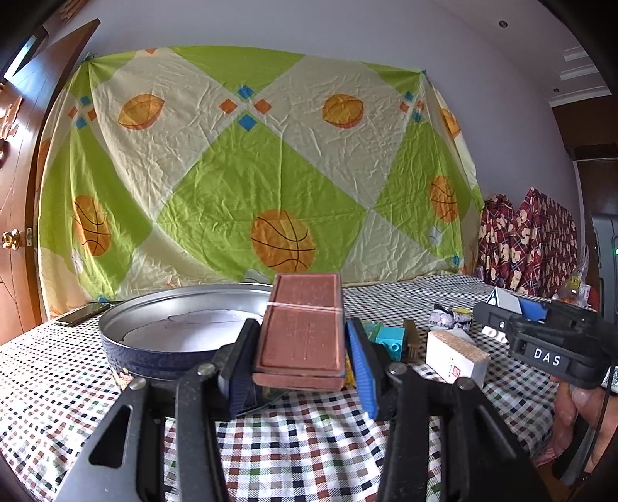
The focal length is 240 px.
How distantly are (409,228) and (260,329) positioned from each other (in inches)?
25.65

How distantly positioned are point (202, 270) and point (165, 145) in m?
0.335

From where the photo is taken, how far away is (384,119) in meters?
0.604

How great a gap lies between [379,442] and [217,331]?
289 millimetres

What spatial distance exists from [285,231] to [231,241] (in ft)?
0.423

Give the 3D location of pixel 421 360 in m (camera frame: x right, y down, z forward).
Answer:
(0.141, 0.114, 0.238)

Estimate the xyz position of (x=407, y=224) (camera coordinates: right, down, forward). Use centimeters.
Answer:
(31.4, -11.7, 64.9)

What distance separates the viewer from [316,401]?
0.188m

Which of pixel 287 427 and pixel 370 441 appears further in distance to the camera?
pixel 287 427

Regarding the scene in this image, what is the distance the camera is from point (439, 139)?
26.02 inches

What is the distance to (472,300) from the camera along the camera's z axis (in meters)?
0.435

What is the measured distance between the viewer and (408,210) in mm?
646

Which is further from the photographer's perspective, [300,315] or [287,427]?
[287,427]

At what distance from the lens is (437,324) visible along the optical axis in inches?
11.58

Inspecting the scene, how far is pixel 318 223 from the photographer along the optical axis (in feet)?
1.904

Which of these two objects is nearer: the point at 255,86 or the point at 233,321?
the point at 233,321

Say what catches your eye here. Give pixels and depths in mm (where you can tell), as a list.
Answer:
- round open tin (173, 328): 336 mm
- white box (456, 355): 175 mm
- phone (81, 313)
- flat brown case (301, 328): 115 mm

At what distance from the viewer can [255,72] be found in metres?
0.490
